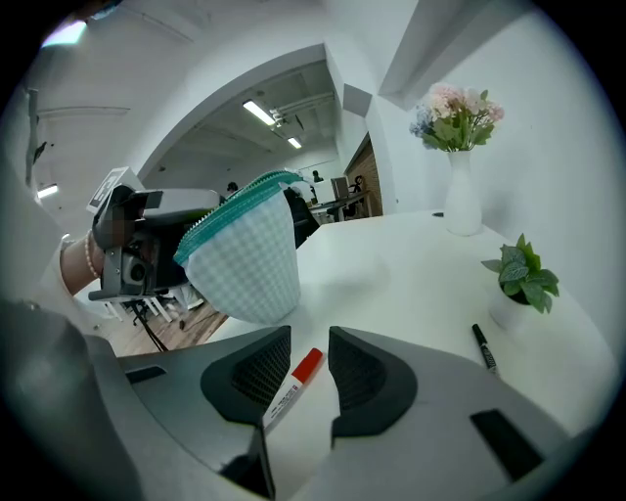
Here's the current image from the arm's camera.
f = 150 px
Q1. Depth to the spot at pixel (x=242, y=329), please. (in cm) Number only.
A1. 21.2

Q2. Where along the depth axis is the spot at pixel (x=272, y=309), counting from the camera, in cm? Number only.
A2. 18.1

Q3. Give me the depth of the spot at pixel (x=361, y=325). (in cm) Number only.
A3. 17.1

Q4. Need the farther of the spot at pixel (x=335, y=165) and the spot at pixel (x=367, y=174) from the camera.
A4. spot at pixel (x=335, y=165)

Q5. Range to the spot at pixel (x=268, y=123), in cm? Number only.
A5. 269.6

